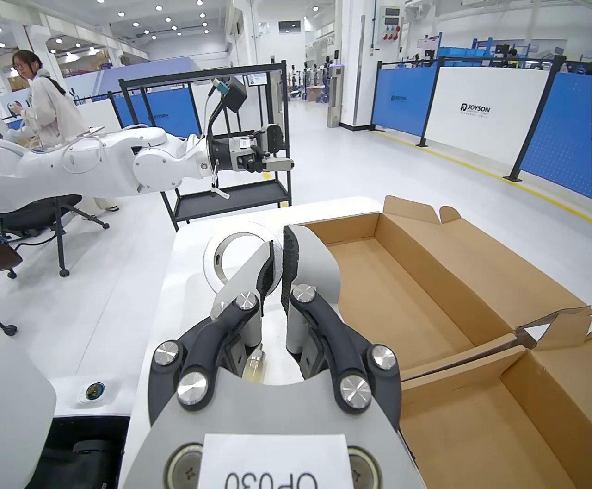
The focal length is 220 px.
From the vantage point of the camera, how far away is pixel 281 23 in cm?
447.2

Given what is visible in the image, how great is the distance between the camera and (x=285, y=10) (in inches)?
170.89

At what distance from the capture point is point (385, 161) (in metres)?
2.775

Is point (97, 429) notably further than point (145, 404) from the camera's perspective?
Yes

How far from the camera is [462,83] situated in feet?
7.759

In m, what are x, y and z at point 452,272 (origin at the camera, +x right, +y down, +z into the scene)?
(0.282, 0.053, 0.353)

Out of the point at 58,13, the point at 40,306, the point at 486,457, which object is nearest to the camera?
the point at 486,457

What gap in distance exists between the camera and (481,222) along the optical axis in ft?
5.399

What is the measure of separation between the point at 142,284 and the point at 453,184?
2869 mm

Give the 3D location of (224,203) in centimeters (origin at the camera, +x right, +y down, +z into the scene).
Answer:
(-37.7, -23.7, 147.4)

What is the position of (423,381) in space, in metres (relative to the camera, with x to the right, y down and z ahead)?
(0.154, 0.152, 0.230)

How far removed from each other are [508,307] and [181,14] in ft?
22.879

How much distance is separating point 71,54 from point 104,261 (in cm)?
528.3

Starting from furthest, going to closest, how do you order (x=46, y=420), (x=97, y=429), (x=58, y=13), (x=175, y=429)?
(x=58, y=13)
(x=97, y=429)
(x=46, y=420)
(x=175, y=429)

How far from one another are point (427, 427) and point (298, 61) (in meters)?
6.253

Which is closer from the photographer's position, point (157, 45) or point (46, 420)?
point (46, 420)

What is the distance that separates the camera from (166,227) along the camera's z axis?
1.928 meters

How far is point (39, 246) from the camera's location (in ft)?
6.266

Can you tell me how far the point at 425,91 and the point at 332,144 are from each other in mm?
1428

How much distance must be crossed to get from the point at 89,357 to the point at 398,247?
1395 mm

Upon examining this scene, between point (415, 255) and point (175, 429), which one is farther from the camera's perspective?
point (415, 255)

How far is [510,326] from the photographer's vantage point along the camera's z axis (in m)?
0.265

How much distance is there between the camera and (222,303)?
8.9cm
